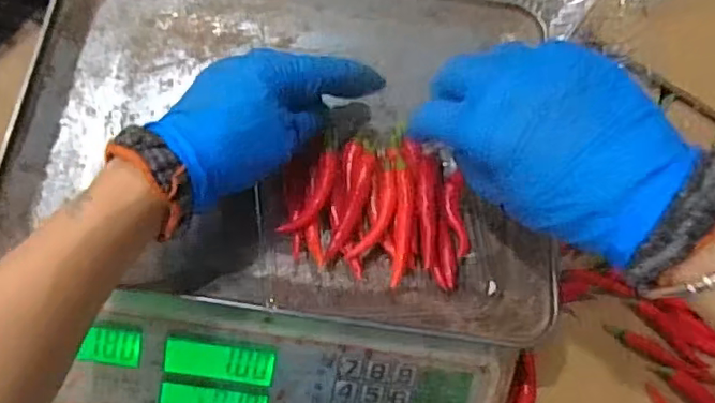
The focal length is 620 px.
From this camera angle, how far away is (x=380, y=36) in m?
0.429

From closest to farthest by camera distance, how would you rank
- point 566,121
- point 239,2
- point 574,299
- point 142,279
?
1. point 566,121
2. point 142,279
3. point 239,2
4. point 574,299

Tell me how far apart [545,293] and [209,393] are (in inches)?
8.42

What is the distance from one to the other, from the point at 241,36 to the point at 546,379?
0.336 m

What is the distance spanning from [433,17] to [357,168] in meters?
0.140

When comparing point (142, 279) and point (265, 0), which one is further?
point (265, 0)

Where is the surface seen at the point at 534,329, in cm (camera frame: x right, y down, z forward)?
(9.8, 7.2, 36.5)

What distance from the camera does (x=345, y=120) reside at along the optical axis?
15.83 inches

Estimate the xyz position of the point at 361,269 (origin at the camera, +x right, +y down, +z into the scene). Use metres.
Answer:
(0.001, 0.040, 0.365)

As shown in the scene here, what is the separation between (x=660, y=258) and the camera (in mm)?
267

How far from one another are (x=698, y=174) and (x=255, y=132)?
0.628 ft

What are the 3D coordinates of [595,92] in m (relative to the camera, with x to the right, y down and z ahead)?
(0.104, -0.048, 0.292)

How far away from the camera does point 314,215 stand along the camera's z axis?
1.174 ft

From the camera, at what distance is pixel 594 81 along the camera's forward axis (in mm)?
295

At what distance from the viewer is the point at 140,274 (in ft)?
1.091

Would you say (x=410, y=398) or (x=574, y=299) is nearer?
(x=410, y=398)

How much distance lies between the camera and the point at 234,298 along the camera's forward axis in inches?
13.32

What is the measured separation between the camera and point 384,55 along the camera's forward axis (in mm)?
427

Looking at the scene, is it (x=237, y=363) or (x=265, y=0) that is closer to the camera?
(x=237, y=363)

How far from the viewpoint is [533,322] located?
1.207ft

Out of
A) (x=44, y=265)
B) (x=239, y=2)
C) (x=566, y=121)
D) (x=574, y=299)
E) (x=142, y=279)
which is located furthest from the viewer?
(x=574, y=299)

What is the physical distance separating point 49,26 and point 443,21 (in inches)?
10.40

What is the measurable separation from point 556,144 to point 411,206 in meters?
0.104
